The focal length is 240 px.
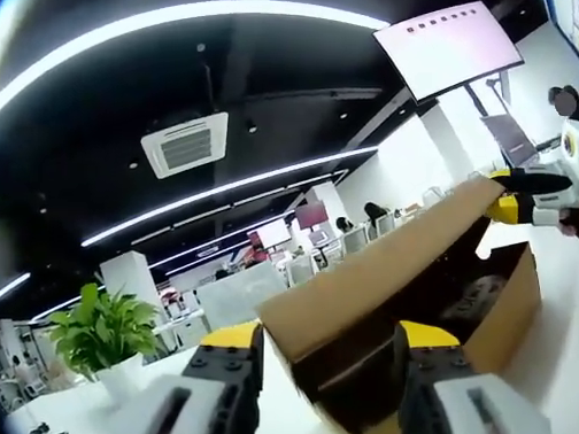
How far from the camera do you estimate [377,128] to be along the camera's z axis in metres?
4.804

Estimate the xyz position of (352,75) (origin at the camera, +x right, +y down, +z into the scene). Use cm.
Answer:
(81.6, -201.9, 291.6)

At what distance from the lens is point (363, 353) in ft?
0.769

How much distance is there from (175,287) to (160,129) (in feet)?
14.361

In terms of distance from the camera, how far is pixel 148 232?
467.0 cm

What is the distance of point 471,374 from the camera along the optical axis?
5.0cm

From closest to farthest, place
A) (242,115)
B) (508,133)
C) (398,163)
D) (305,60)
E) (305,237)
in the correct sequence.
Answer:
(508,133)
(305,60)
(242,115)
(305,237)
(398,163)

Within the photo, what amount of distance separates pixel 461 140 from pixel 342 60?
9.488 feet

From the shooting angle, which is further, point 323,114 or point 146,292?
point 146,292

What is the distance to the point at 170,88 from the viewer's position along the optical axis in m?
1.876

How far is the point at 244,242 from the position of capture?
5639 mm

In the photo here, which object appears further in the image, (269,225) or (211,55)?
(269,225)

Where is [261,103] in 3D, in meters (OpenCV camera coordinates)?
(-0.395, -1.430, 2.834)

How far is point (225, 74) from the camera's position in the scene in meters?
2.115

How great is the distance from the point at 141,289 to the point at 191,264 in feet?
4.697

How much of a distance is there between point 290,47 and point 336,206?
4.151m

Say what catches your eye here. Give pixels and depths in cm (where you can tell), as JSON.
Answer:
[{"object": "cardboard shoe box", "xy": [502, 315], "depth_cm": 14.0}, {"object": "white table", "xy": [565, 274]}]

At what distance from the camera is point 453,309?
0.215m
